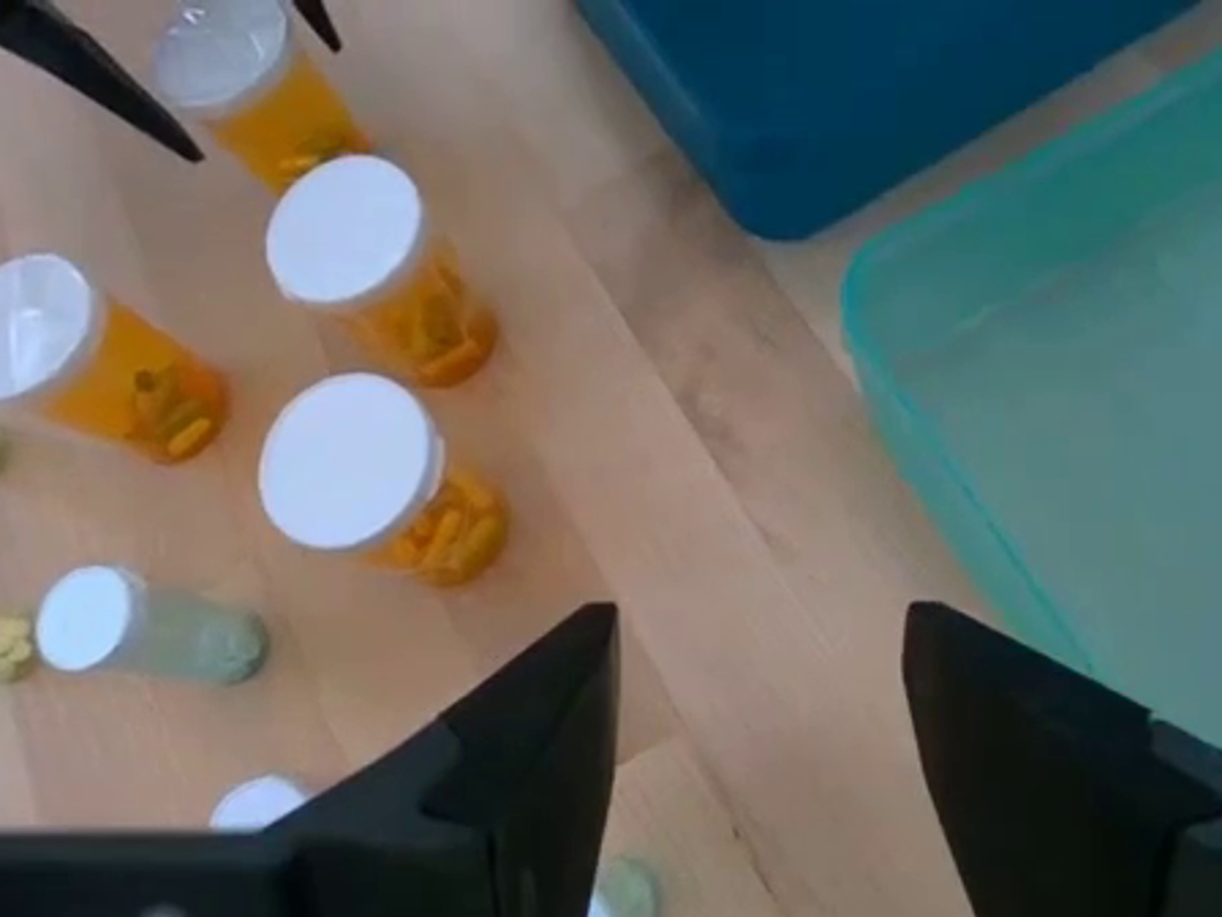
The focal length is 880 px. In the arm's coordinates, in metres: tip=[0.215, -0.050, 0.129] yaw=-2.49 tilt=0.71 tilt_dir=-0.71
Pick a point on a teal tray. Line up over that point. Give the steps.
Teal tray: at (1201, 336)
Where the gripper would land: (808, 723)
Gap right in the picture ≈ 0.115 m
Gap up in the picture ≈ 0.103 m
Picture right, in the arm's axes = (cos(yaw), sin(yaw)) = (cos(-2.49), sin(-2.49)) = (-0.795, -0.606)
Picture up, in the arm's axes = (-sin(yaw), cos(yaw)) = (0.606, -0.795)
Move = gap right × picture right + gap up × picture up = 0.115 × (-0.795, -0.606) + 0.103 × (0.606, -0.795) = (-0.029, -0.152) m
Target = tip + move = (0.215, -0.050) + (-0.029, -0.152) = (0.186, -0.202) m
Distance to move = √((-0.029)² + (-0.152)²) = 0.155 m
Lined up already (within 0.02 m)? 0.155 ≥ 0.02, so no
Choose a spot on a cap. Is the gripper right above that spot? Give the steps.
Cap: at (355, 439)
Where the gripper would land: (808, 723)
Gap right in the picture ≈ -0.100 m
Gap up in the picture ≈ 0.061 m
Picture right, in the arm's axes = (cos(yaw), sin(yaw)) = (cos(-2.49), sin(-2.49)) = (-0.795, -0.606)
Picture up, in the arm's axes = (-sin(yaw), cos(yaw)) = (0.606, -0.795)
Move = gap right × picture right + gap up × picture up = -0.100 × (-0.795, -0.606) + 0.061 × (0.606, -0.795) = (0.116, 0.012) m
Target = tip + move = (0.215, -0.050) + (0.116, 0.012) = (0.331, -0.038) m
Distance to move = √(0.116² + 0.012²) = 0.117 m
Lined up (within 0.02 m)? 0.117 ≥ 0.02, so no
